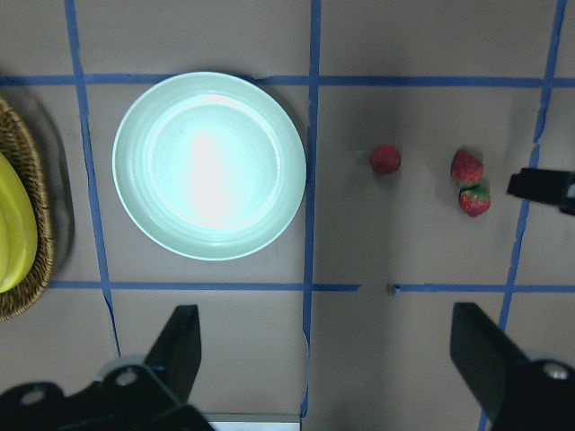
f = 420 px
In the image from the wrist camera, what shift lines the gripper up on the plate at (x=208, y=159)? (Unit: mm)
108 millimetres to the left, 36 millimetres up
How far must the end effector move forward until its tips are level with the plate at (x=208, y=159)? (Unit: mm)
293 millimetres
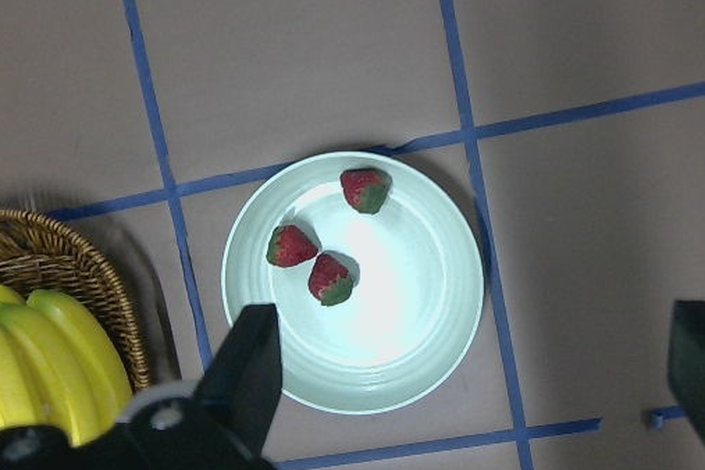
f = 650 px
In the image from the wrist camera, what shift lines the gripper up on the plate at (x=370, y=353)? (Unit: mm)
62 millimetres to the left, 177 millimetres down
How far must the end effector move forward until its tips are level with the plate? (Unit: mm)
313 millimetres
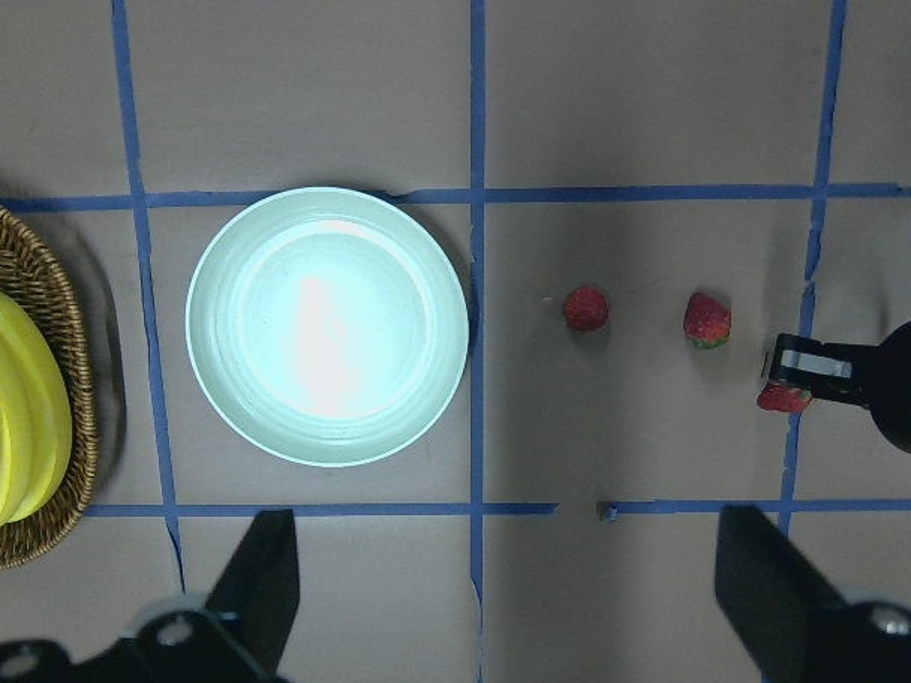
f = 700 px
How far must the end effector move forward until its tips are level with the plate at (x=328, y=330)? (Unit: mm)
345 millimetres
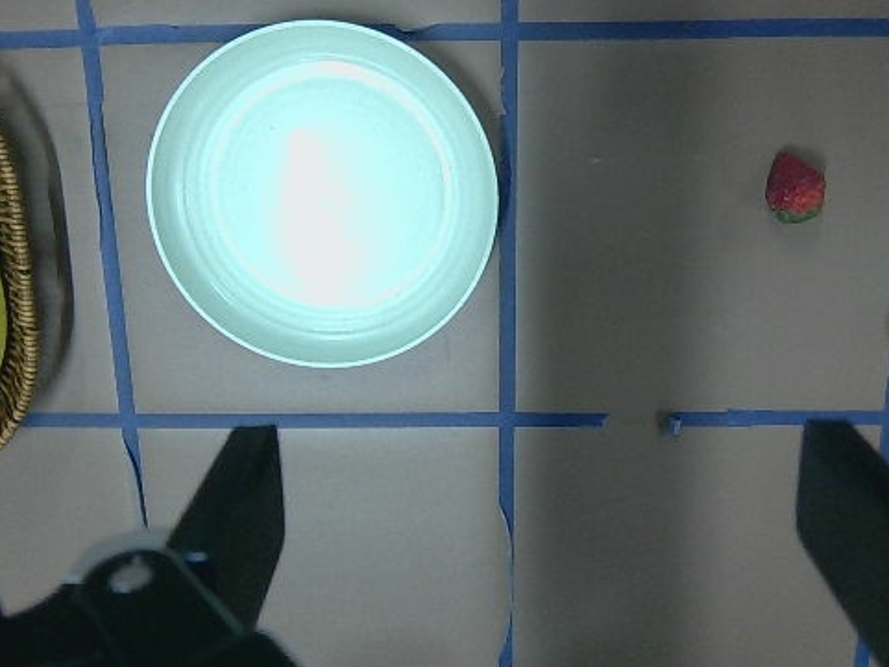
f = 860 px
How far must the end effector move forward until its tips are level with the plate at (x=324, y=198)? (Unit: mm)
342 millimetres
